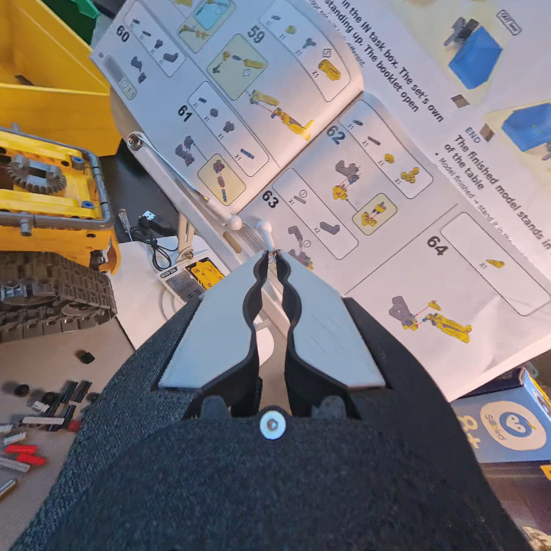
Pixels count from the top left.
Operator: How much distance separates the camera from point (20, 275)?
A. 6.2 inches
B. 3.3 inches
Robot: A. 6.2 inches
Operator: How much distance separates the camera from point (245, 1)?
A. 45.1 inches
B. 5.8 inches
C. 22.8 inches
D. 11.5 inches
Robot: B. 5.8 inches
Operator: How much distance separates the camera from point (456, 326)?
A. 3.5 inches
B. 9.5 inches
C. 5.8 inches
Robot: C. 5.8 inches
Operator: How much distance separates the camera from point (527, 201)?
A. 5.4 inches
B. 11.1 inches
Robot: A. 5.4 inches
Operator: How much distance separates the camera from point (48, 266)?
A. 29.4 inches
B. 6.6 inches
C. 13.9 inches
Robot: B. 6.6 inches
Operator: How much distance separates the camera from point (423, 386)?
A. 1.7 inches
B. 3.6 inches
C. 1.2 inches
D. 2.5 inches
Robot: D. 2.5 inches
